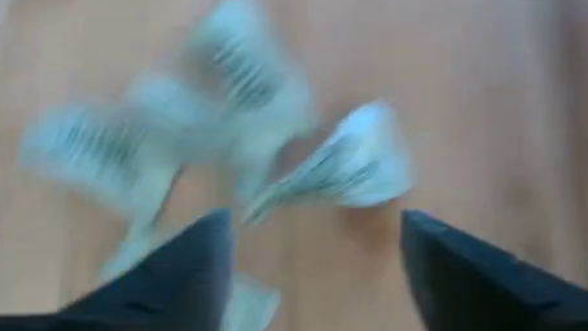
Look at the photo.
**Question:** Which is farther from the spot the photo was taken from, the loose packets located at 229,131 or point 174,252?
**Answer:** the loose packets located at 229,131

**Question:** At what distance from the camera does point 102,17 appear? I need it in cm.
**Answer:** Its depth is about 16.9 cm.

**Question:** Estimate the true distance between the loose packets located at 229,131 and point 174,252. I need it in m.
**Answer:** Around 0.075 m.

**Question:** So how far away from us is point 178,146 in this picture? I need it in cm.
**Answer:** 14.9 cm, roughly.

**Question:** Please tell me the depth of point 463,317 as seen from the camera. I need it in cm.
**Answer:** Maybe 7.9 cm.

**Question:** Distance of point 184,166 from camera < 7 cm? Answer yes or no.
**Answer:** no

